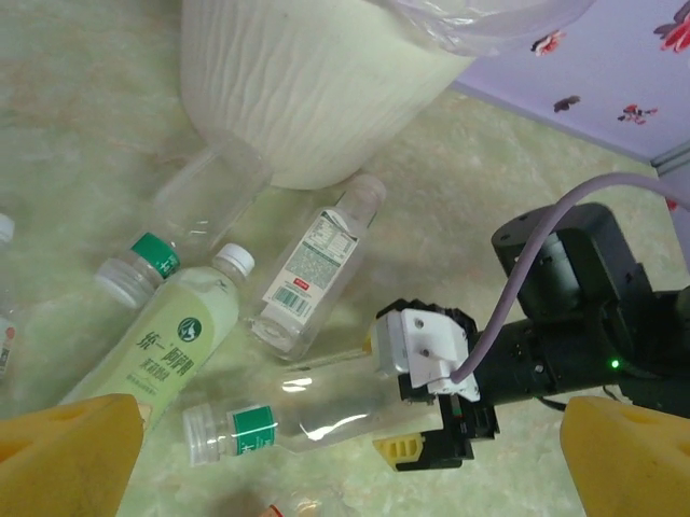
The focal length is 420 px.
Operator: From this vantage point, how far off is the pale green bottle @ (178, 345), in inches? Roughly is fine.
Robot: Around 11 in.
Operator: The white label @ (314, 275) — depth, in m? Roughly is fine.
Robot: The depth is 0.34 m.
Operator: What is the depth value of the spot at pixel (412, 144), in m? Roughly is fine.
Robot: I'd say 0.54 m.
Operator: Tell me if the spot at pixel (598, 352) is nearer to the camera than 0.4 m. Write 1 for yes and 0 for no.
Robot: 1
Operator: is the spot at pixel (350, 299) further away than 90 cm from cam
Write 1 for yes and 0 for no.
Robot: 0
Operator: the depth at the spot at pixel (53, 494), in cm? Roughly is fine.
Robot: Depth: 7 cm.
